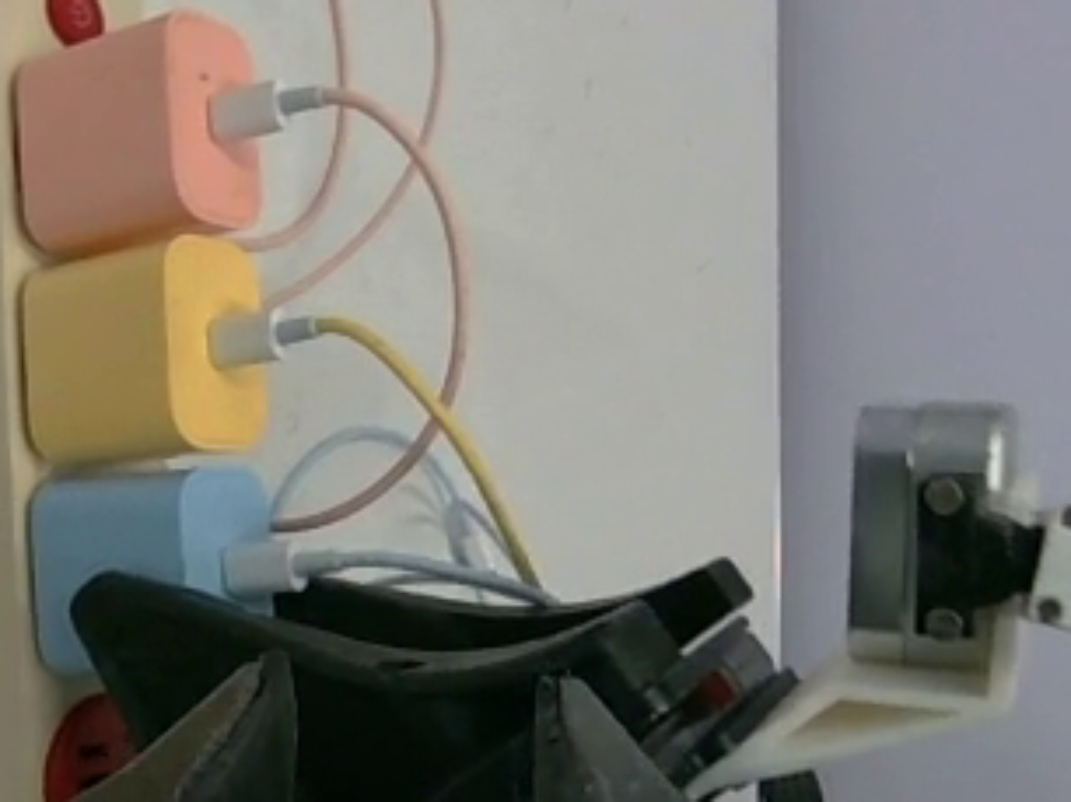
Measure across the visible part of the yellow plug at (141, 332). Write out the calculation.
Real size ≈ 4.1 cm
Endpoints: (135, 250), (150, 456)
Apparent size = √((150 - 135)² + (456 - 250)²) = 207 px
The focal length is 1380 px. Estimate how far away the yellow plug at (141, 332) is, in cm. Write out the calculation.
Distance = focal length · real size / apparent size = 1380 · 4.1 / 207 = 27.3 cm
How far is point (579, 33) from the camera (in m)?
0.60
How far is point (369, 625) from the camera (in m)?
0.28
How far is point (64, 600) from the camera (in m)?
0.28
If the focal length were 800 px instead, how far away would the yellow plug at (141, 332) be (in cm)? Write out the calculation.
Distance = focal length · real size / apparent size = 800 · 4.1 / 207 = 15.8 cm
